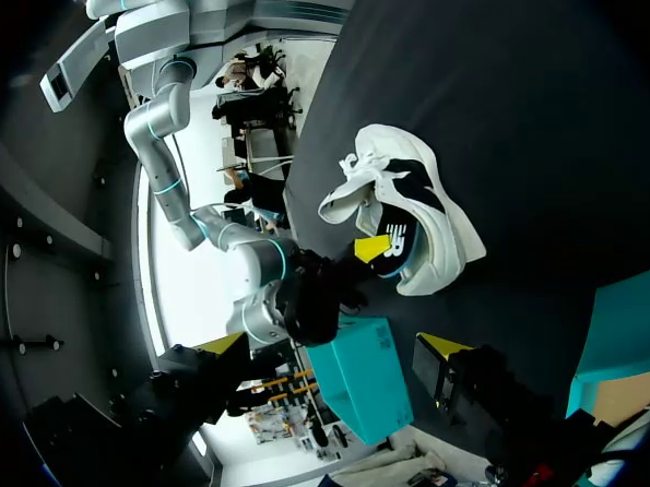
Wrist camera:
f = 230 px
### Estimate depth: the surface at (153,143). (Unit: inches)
16.8 inches

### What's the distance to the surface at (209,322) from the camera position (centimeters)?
275.9 centimeters

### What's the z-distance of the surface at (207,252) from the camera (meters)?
3.026 meters

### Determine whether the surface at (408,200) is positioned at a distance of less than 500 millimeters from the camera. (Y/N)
Y

